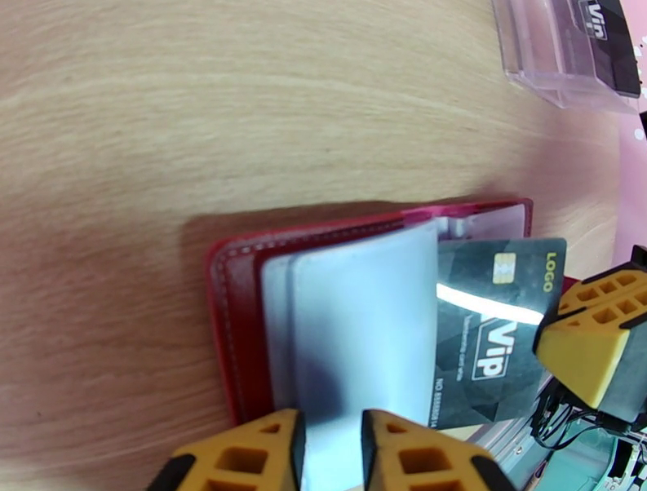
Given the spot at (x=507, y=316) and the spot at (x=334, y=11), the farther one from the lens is the spot at (x=507, y=316).
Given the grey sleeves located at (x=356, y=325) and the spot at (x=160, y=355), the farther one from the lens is the grey sleeves located at (x=356, y=325).
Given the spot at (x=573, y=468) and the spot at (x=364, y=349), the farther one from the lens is the spot at (x=573, y=468).
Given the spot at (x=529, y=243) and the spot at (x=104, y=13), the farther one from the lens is the spot at (x=529, y=243).
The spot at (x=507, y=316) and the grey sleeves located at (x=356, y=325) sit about 6 cm from each other.
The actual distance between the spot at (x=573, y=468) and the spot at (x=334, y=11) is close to 84 cm.
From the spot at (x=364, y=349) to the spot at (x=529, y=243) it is 7 cm.
